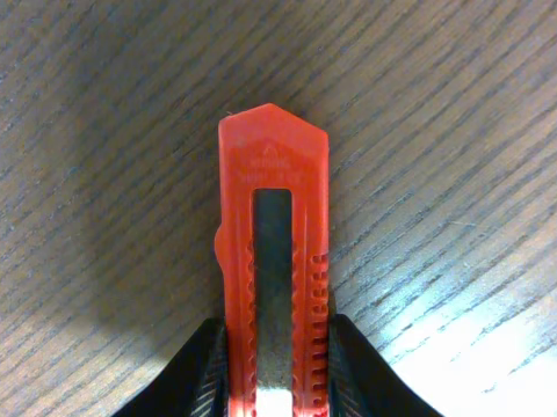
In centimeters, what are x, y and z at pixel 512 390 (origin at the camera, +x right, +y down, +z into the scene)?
(6.5, 5.1, 10.3)

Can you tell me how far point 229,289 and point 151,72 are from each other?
5.3 centimetres

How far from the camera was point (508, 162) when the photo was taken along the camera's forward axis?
0.091m

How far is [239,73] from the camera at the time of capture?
0.087m

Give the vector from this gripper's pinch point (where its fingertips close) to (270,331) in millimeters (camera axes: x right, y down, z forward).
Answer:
(-2, -3, 2)

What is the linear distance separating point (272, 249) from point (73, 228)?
0.165 ft

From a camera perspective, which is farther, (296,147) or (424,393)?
(424,393)

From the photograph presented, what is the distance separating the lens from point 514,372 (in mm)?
102

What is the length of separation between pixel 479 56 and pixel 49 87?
0.100 metres

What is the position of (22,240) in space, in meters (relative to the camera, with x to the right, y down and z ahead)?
(-0.065, 0.008, 0.095)

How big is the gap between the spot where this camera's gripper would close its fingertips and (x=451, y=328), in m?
0.046

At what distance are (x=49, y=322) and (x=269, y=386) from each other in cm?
6.1

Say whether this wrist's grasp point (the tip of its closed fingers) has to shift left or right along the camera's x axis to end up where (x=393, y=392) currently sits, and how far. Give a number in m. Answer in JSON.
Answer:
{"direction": "right", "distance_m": 0.017}

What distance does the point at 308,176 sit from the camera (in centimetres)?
7.7

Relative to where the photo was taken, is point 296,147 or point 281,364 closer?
point 296,147

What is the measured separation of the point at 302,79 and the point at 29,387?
0.109m

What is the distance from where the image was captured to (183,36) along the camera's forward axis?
0.085 meters

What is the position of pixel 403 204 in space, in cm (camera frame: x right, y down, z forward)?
(3.1, -0.1, 9.3)

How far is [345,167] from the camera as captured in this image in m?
0.091

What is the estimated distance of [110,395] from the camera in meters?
0.103

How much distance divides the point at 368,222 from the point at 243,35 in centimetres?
5.3

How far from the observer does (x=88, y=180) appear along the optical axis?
0.301ft

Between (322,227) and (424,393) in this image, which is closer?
(322,227)

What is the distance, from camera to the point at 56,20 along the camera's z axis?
8.5 cm
